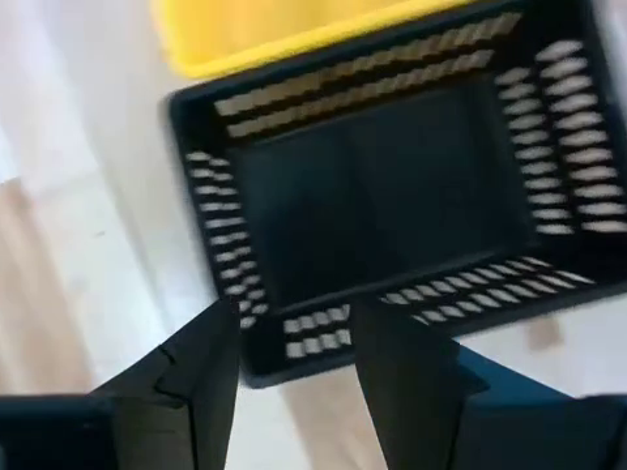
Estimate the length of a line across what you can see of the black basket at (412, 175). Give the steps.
Physical span ≈ 15.3 cm
Edges: (202, 241), (623, 127)
Span in the image = √((623 - 202)² + (241 - 127)²) = 436 px
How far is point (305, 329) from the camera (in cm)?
18.3
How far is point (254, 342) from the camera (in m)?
0.167
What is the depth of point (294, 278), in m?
0.205
